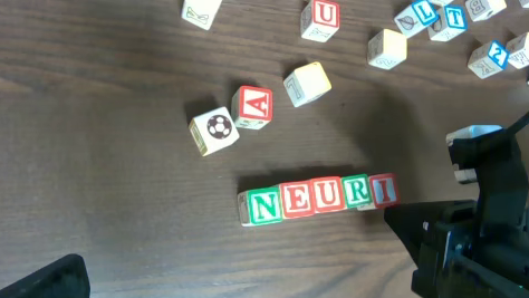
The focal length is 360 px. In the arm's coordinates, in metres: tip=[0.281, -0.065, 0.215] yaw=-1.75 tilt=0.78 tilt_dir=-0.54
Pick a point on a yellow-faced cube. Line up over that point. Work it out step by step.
Yellow-faced cube: at (387, 42)
Spot straight below the gripper: (168, 254)
Offset right in the image ≈ 0.208 m
Offset up in the image ≈ 0.219 m
Image right, in the arm's axes = (cos(yaw), sin(yaw)) = (cos(-1.75), sin(-1.75)) = (-0.178, -0.984)
Image up, in the arm's axes = (-sin(yaw), cos(yaw)) = (0.984, -0.178)
Move = offset right * image right + offset up * image up = 0.208 * (-0.178, -0.984) + 0.219 * (0.984, -0.178) = (0.178, -0.244) m
Target = tip + move = (0.281, -0.065) + (0.178, -0.244) = (0.459, -0.309) m
Distance to move = sqrt(0.178^2 + (-0.244)^2) = 0.302 m
Lined up before moving (within 0.02 m)? 0.302 >= 0.02, so no
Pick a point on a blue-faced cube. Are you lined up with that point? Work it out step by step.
Blue-faced cube: at (450, 26)
Spot straight below the gripper: (168, 254)
Offset right in the image ≈ 0.300 m
Offset up in the image ≈ 0.261 m
Image right, in the arm's axes = (cos(yaw), sin(yaw)) = (cos(-1.75), sin(-1.75)) = (-0.178, -0.984)
Image up, in the arm's axes = (-sin(yaw), cos(yaw)) = (0.984, -0.178)
Move = offset right * image right + offset up * image up = 0.300 * (-0.178, -0.984) + 0.261 * (0.984, -0.178) = (0.203, -0.342) m
Target = tip + move = (0.281, -0.065) + (0.203, -0.342) = (0.484, -0.407) m
Distance to move = sqrt(0.203^2 + (-0.342)^2) = 0.398 m
Lined up (within 0.02 m)? 0.398 >= 0.02, so no
